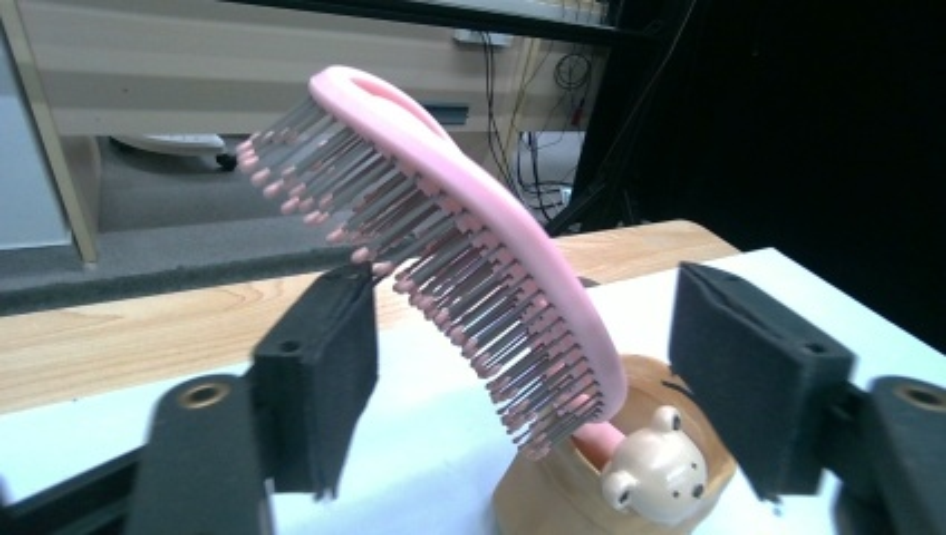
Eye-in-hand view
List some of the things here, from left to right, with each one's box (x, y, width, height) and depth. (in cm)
- white power strip: [453, 29, 60, 18], 132.3 cm
- black cable: [480, 31, 35, 158], 155.5 cm
- wooden cup: [493, 354, 243, 181], 17.4 cm
- black cable: [553, 47, 38, 44], 153.8 cm

